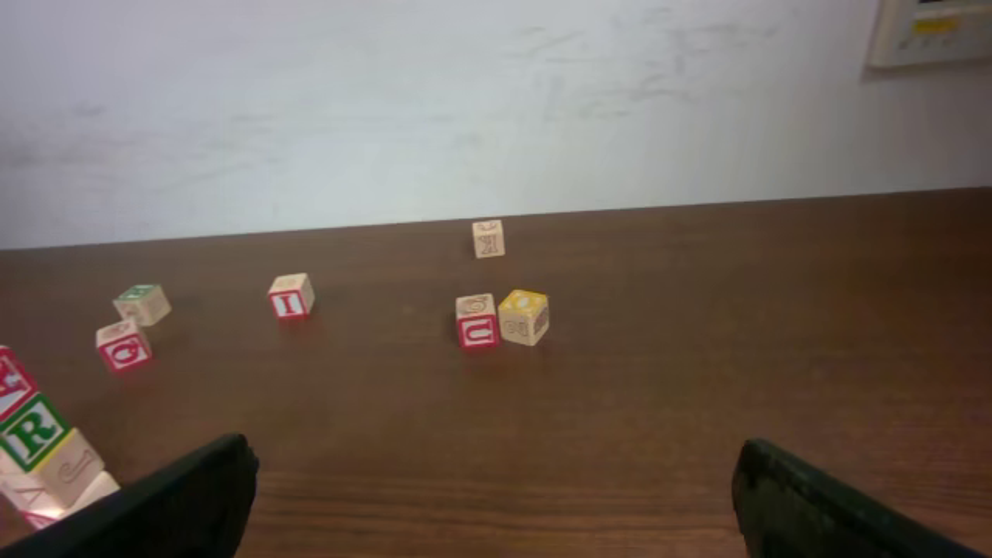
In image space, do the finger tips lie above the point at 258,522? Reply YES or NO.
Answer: YES.
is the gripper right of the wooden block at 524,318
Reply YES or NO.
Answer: NO.
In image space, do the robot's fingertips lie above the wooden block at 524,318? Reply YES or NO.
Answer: NO.
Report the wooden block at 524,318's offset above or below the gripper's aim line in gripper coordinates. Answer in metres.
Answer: 0.119 m down.
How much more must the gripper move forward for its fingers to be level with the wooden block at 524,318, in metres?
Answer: Approx. 0.268 m.
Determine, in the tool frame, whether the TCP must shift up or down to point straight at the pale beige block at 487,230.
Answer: Down.
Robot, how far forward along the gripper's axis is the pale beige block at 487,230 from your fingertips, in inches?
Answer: Approx. 16.9 in.
